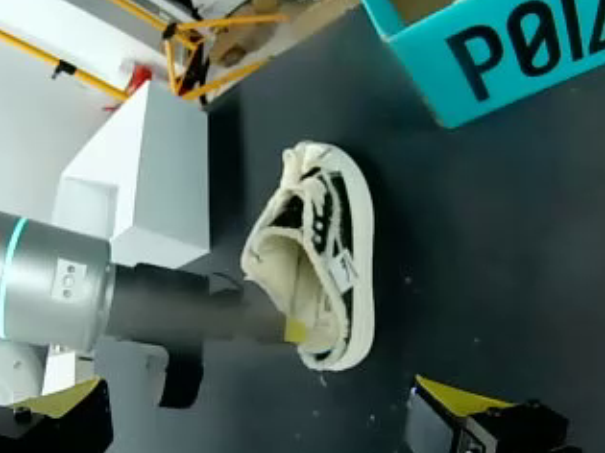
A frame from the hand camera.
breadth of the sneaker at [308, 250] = 14 cm
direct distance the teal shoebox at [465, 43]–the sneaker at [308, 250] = 24 cm
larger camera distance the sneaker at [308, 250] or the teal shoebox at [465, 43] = the sneaker
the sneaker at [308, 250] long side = 24 cm
